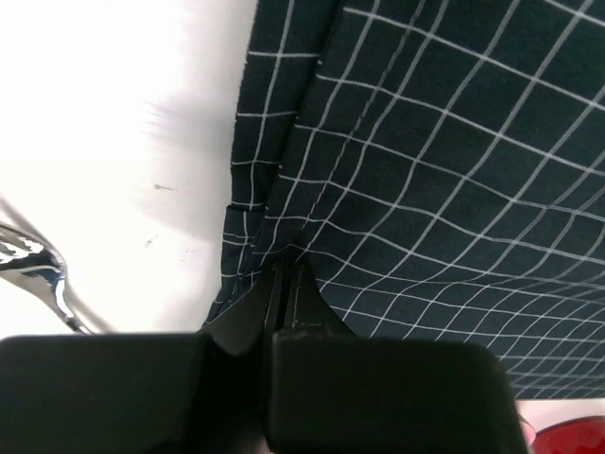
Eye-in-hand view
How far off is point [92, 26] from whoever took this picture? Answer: It's about 9 centimetres away.
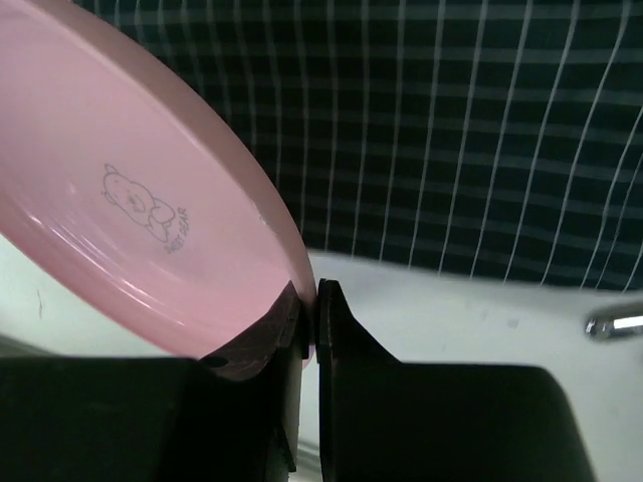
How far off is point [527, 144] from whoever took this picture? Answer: It's about 18 centimetres away.
